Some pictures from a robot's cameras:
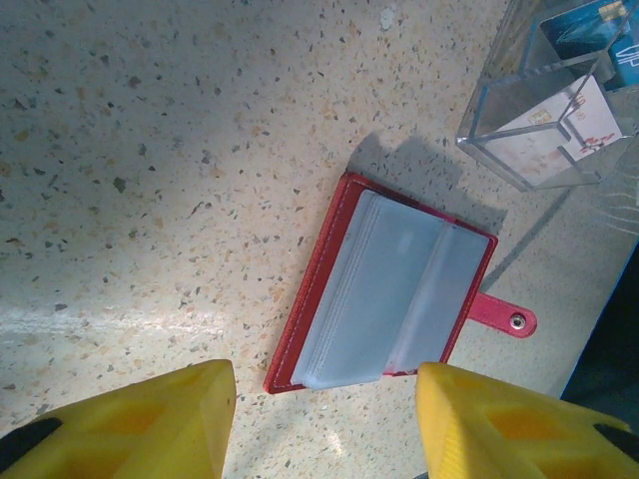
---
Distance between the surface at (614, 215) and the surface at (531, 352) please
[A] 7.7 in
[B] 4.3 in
[A]
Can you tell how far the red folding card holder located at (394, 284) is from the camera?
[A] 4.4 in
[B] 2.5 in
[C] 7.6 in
[C]
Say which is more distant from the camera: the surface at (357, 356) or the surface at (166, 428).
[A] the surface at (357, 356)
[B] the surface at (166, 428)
[A]
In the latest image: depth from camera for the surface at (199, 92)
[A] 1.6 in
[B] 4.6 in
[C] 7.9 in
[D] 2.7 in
[B]
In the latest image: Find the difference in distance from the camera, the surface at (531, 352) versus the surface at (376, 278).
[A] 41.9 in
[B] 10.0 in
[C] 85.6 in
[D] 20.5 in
[B]
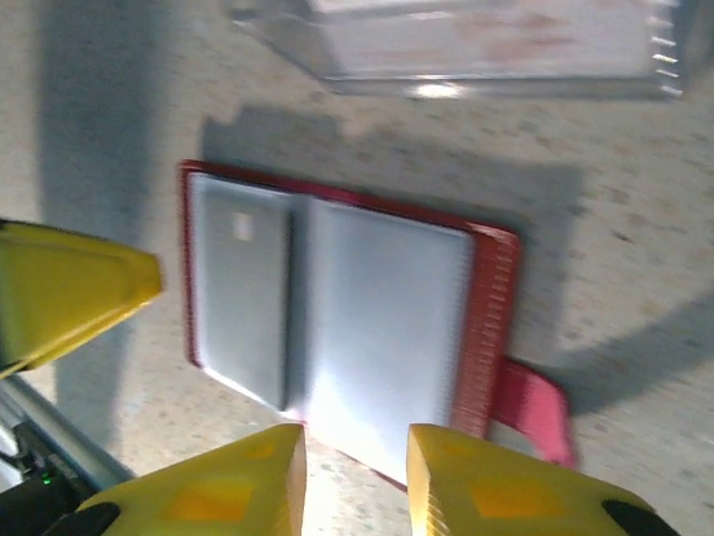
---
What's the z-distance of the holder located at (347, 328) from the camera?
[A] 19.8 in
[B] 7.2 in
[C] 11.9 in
[B]
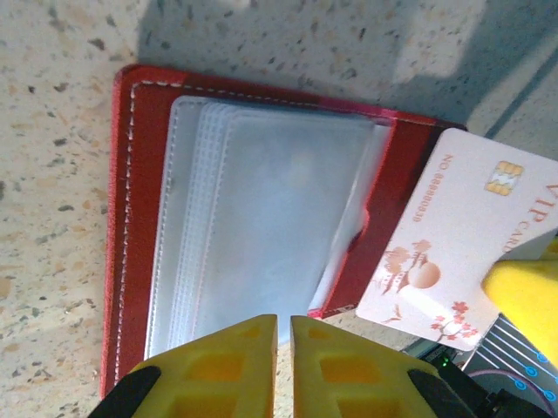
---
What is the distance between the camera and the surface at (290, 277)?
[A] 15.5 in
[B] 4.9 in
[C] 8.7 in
[B]
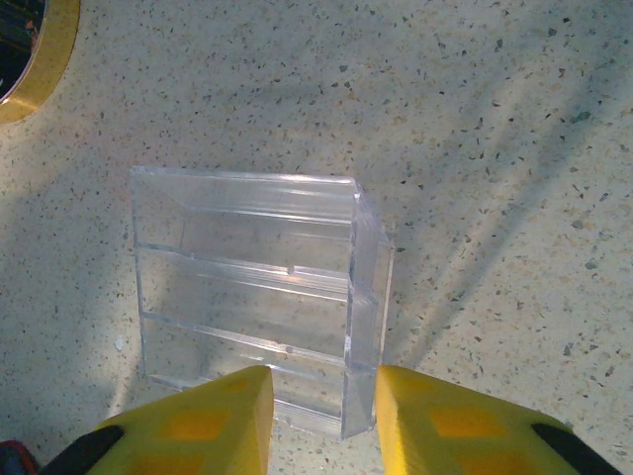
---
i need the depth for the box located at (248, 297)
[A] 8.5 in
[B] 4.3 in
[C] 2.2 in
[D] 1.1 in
[A]
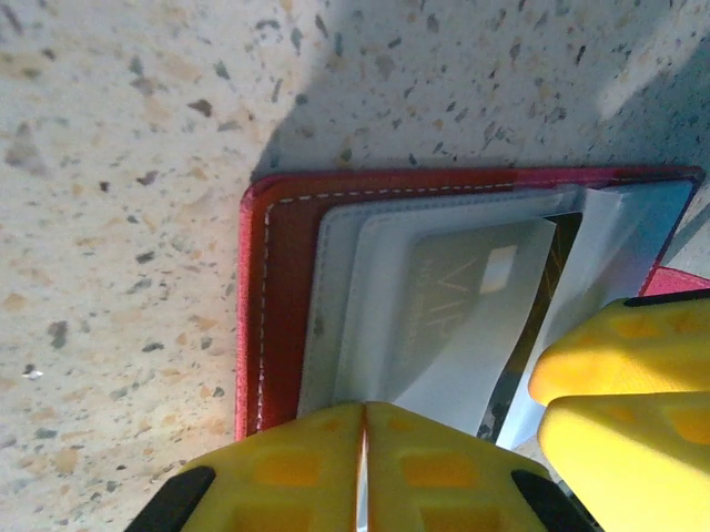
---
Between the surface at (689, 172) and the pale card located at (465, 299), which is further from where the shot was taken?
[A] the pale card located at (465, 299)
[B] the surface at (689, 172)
[B]
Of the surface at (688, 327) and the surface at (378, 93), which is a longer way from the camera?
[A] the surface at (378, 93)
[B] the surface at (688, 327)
[B]
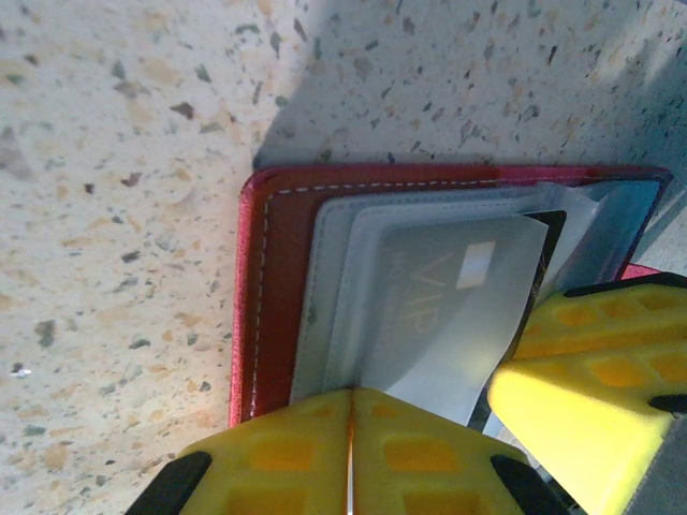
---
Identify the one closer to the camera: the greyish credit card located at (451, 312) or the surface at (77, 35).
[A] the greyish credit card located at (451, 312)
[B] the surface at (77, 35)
[B]
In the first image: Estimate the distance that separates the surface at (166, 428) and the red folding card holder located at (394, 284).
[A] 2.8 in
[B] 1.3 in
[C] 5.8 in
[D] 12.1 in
[C]
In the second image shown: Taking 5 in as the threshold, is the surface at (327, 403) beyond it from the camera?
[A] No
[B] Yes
[B]
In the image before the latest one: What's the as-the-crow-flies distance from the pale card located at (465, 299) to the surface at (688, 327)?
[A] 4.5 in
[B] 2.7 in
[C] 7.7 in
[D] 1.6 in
[B]
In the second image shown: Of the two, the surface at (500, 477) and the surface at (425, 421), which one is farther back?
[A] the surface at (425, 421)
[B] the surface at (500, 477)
[A]
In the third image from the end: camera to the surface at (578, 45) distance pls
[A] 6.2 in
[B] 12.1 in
[A]
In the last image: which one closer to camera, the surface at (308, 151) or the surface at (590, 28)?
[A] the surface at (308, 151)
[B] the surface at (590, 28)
[A]
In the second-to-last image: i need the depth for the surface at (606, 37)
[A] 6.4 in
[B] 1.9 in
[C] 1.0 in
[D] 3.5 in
[D]
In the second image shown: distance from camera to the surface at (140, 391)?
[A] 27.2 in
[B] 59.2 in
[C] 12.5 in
[C]
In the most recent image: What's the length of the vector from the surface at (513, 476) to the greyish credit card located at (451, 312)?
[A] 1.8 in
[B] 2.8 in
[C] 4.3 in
[A]
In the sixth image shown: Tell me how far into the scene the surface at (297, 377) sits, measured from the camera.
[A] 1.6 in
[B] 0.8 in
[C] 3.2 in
[C]
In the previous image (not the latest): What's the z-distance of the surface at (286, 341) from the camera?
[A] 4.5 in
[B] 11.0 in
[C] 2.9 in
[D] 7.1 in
[C]
